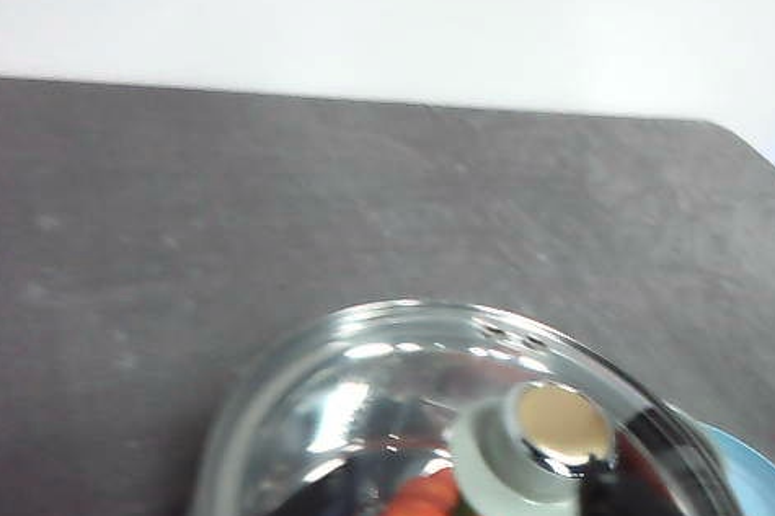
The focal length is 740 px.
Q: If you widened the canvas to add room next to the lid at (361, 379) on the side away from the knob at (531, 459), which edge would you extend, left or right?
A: left
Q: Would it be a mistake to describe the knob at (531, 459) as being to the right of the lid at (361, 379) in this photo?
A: no
